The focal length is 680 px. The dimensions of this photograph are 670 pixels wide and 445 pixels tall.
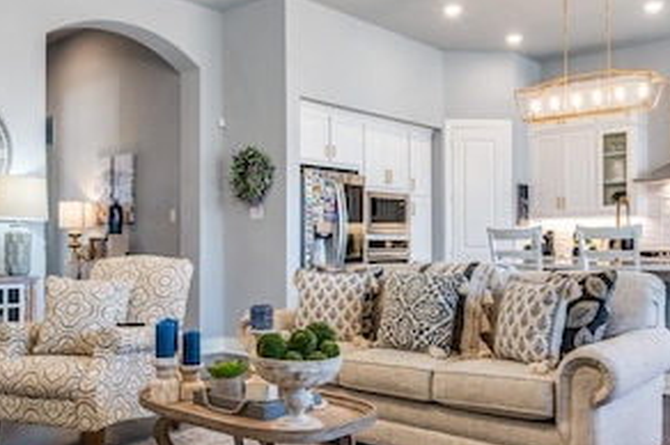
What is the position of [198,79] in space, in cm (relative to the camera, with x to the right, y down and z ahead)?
(-126, -133, 648)

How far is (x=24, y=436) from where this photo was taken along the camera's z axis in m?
3.84

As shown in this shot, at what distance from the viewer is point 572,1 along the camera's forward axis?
629 centimetres

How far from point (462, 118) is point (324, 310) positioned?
4545mm

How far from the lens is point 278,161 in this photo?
19.9ft

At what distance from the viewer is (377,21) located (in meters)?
6.93

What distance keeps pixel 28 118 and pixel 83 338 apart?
8.11ft

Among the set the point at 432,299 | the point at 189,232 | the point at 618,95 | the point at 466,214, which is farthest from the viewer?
the point at 466,214

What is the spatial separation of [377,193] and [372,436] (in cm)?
400

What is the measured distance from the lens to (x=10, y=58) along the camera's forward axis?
5359 mm

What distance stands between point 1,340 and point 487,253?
18.1 ft

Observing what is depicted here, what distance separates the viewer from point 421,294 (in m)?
3.56

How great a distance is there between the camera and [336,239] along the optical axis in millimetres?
6521

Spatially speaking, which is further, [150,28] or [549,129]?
[549,129]

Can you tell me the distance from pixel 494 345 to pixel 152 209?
15.3 feet

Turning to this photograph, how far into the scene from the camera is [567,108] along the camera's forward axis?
18.3 ft

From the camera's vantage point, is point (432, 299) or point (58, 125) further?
point (58, 125)

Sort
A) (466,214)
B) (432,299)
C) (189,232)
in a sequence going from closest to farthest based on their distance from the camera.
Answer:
1. (432,299)
2. (189,232)
3. (466,214)

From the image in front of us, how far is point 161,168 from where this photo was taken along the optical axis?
7.03m

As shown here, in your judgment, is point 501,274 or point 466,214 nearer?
point 501,274

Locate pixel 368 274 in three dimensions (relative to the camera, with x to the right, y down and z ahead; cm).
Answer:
(20, 31, 404)

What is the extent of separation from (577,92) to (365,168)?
2288 mm

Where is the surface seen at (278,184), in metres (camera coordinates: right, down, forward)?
(-0.49, -0.33, 6.08)
